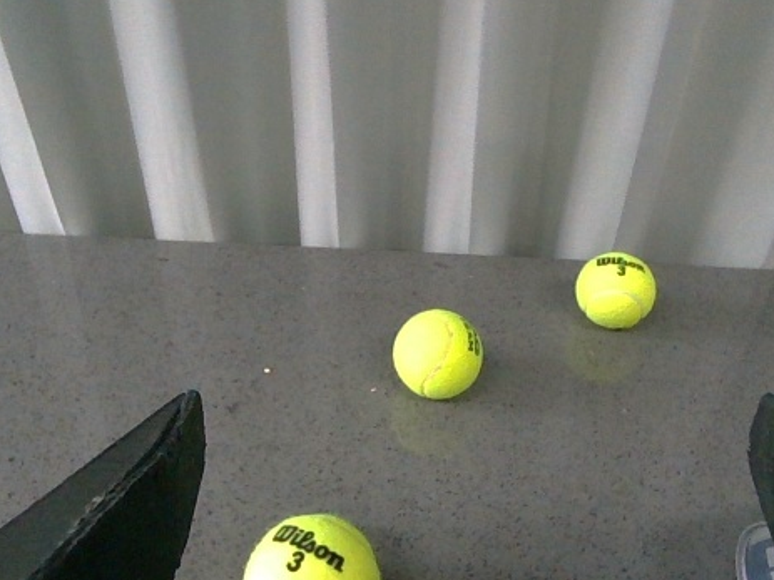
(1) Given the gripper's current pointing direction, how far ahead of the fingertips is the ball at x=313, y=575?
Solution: Something like 0.123 meters.
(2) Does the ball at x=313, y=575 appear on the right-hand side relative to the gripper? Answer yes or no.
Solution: no
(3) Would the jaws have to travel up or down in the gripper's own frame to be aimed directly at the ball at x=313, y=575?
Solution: Move the gripper down.
